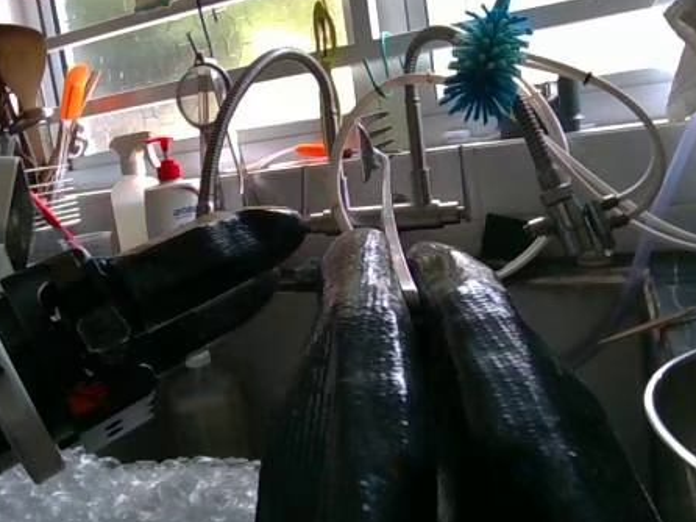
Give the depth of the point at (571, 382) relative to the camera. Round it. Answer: 7 cm
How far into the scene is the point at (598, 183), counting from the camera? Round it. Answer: 54 cm
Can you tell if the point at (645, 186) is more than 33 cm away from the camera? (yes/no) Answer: yes
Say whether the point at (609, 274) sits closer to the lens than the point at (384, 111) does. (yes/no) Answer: yes
